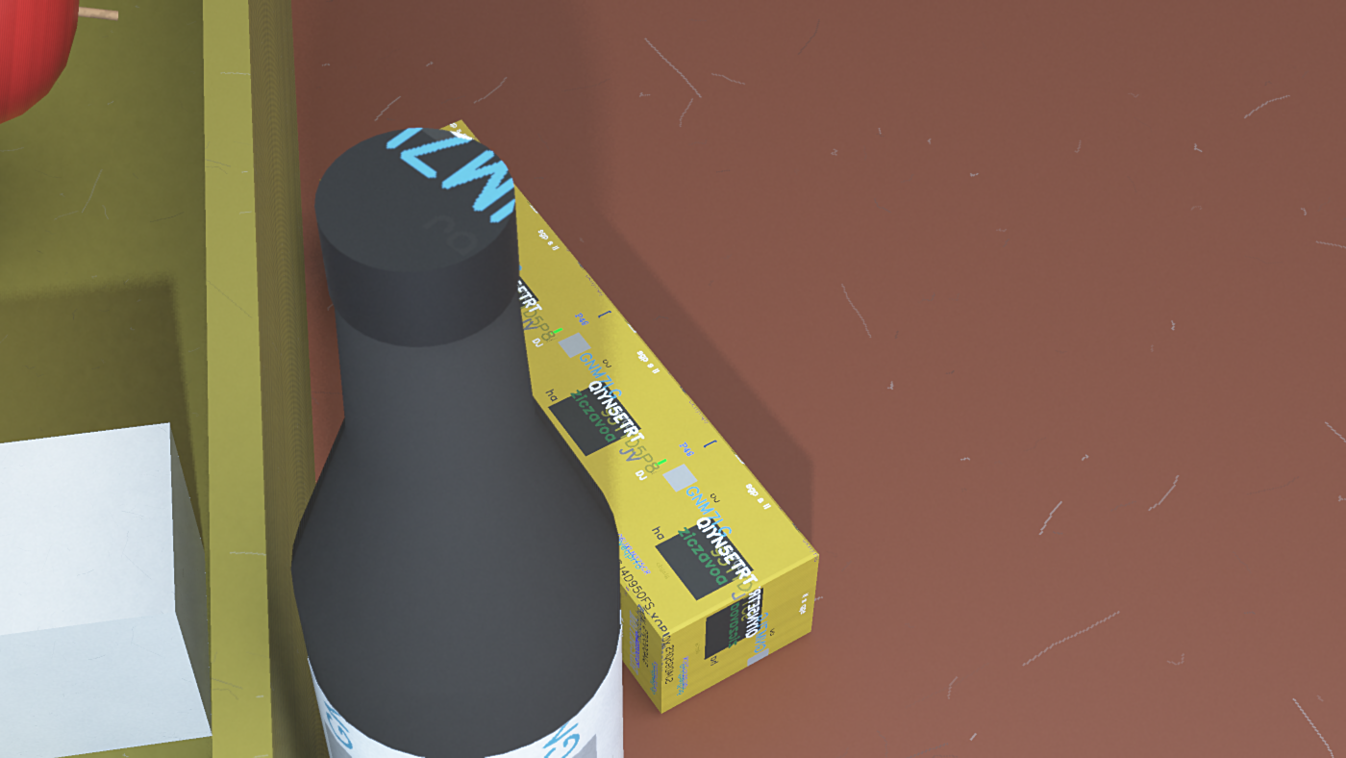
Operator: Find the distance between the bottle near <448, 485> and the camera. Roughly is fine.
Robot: 36 cm
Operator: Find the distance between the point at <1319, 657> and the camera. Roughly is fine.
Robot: 55 cm
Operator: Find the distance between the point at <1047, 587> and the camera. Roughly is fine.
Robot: 56 cm
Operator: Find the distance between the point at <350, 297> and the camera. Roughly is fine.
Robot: 33 cm
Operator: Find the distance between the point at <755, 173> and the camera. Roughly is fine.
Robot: 66 cm
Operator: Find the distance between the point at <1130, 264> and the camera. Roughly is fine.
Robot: 64 cm
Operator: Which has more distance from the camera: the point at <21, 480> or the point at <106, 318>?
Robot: the point at <106, 318>
